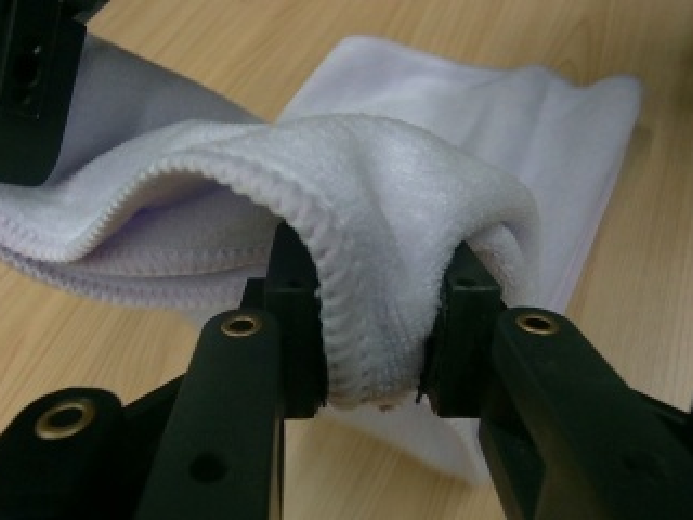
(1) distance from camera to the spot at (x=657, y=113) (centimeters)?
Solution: roughly 25.0 centimeters
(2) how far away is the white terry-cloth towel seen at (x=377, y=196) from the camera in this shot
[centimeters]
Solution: roughly 9.2 centimeters
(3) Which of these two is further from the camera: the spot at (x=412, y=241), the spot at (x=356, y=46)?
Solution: the spot at (x=356, y=46)
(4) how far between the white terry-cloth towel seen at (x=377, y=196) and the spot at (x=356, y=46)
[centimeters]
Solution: roughly 29.3 centimeters
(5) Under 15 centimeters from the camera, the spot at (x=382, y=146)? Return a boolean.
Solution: true
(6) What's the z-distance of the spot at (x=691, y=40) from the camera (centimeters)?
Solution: roughly 27.5 centimeters
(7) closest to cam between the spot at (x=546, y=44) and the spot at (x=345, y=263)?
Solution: the spot at (x=345, y=263)
